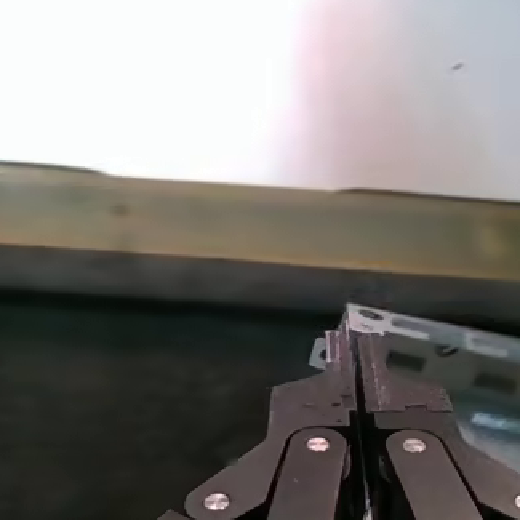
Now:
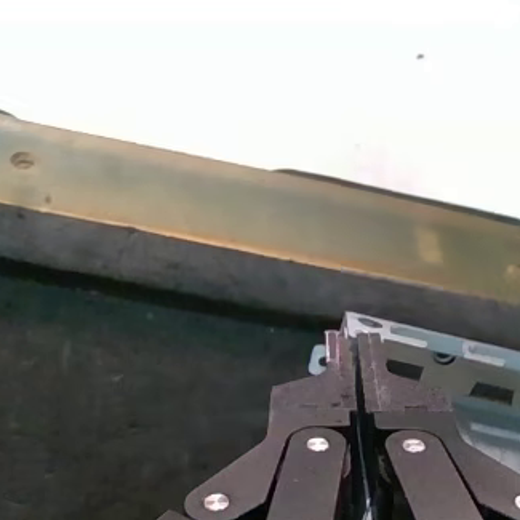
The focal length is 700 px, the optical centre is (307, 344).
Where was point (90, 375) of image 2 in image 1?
[205, 389]
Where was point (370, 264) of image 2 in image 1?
[437, 265]
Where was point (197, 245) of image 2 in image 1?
[282, 266]
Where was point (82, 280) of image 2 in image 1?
[187, 308]
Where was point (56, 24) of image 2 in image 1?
[130, 88]
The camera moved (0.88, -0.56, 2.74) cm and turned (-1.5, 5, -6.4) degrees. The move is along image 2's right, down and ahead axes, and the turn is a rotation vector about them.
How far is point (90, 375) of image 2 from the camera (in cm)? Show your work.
In image 1: (205, 389)
Lens distortion: small
With the camera's turn undone = (205, 389) rotated by (1.5, -5, 6.4) degrees = (138, 356)
Parallax in x = 138 - 90 = 48 px
Pixels from centre = 138 - 307 = -169 px
Depth = (focal length · move right - pixels from centre · move ahead) / parallax = (700 · 0.88 - (-169) · 2.74) / 48 = (616 - (-463.06)) / 48 = 1079.06 / 48 = 22.5 cm
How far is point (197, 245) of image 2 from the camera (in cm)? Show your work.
In image 1: (282, 266)
Lens distortion: small
With the camera's turn undone = (282, 266) rotated by (1.5, -5, 6.4) degrees = (230, 241)
Parallax in x = 230 - 197 = 33 px
Pixels from centre = 230 - 307 = -77 px
Depth = (focal length · move right - pixels from centre · move ahead) / parallax = (700 · 0.88 - (-77) · 2.74) / 33 = (616 - (-210.98)) / 33 = 826.98 / 33 = 25.1 cm
